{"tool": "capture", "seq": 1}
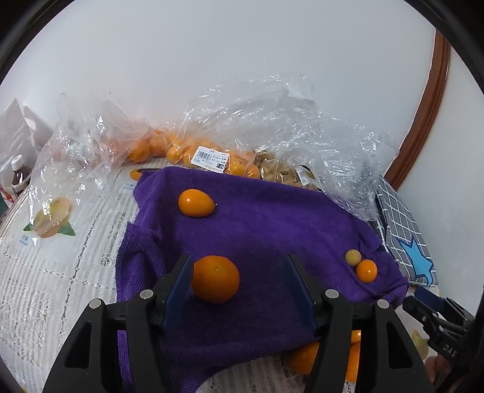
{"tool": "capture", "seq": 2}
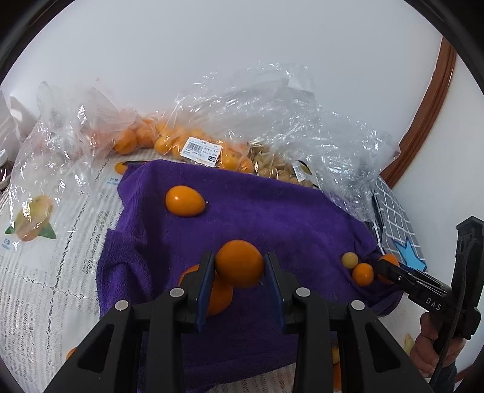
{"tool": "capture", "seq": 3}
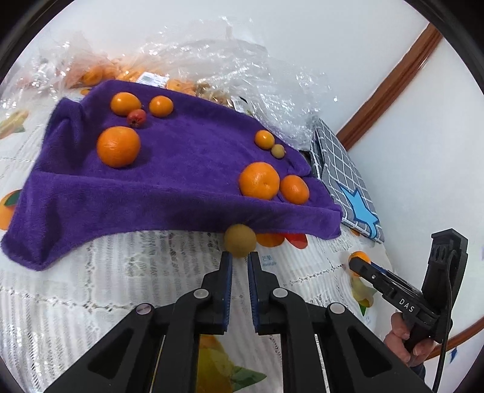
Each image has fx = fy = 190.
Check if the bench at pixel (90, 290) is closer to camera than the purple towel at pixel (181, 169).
Yes
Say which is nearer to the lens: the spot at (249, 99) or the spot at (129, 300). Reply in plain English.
The spot at (129, 300).
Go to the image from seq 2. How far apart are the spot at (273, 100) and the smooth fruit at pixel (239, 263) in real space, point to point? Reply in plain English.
Roughly 12.5 inches.
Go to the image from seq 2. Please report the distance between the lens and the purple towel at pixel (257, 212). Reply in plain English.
Approximately 9.7 inches.
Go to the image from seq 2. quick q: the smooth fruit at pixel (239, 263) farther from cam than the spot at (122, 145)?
No
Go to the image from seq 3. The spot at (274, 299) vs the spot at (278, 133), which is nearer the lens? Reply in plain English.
Pretty sure it's the spot at (274, 299).
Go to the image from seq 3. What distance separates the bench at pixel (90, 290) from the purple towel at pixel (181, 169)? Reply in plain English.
They're about 5.5 inches apart.
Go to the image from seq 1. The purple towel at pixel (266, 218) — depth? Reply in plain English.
The depth is 10.1 inches.
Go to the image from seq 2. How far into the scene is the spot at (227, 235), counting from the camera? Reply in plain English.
Around 7.8 inches.
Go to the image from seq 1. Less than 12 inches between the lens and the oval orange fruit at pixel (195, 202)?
Yes
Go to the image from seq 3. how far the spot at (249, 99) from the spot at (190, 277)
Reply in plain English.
I get 12.8 inches.
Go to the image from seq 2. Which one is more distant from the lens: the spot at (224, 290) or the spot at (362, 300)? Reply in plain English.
the spot at (362, 300)
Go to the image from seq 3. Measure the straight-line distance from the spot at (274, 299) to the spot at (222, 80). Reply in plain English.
About 15.2 inches, straight-line.
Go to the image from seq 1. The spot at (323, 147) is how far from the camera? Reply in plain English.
Close to 12.7 inches.
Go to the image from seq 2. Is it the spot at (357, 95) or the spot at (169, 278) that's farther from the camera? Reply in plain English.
The spot at (357, 95), by depth.
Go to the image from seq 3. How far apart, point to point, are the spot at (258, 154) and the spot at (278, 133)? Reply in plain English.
Estimated: 2.4 inches.
